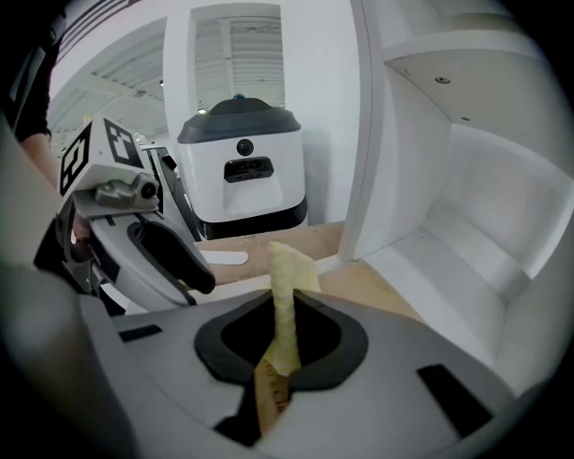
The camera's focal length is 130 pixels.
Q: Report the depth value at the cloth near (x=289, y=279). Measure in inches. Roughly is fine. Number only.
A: 4
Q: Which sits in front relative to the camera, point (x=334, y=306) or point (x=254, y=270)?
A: point (x=334, y=306)
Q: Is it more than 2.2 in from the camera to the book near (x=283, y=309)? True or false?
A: True
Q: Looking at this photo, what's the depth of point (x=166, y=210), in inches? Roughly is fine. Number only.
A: 22
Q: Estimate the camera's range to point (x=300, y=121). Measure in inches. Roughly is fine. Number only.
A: 30
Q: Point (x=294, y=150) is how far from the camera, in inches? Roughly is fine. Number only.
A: 18
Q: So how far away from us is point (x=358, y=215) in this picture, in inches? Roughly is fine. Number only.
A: 6
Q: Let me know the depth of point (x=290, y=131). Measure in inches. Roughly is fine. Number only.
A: 17
